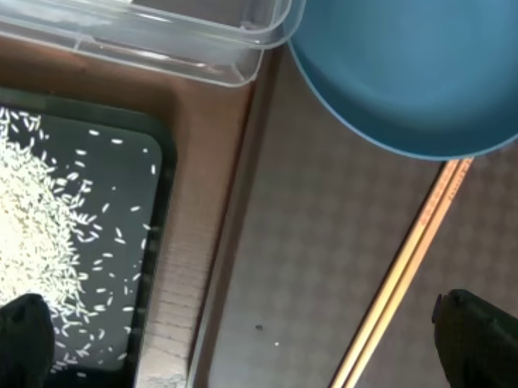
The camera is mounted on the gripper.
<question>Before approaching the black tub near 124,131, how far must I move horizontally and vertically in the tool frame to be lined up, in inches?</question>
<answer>It's 3.0 in to the left and 1.9 in down in the gripper's frame.</answer>
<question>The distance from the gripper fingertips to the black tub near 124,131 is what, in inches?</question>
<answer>Something like 9.0 in.</answer>
